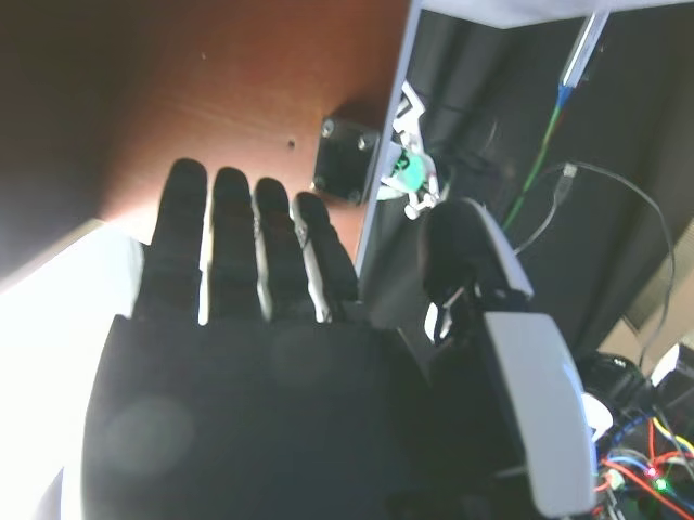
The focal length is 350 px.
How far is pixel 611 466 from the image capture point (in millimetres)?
289
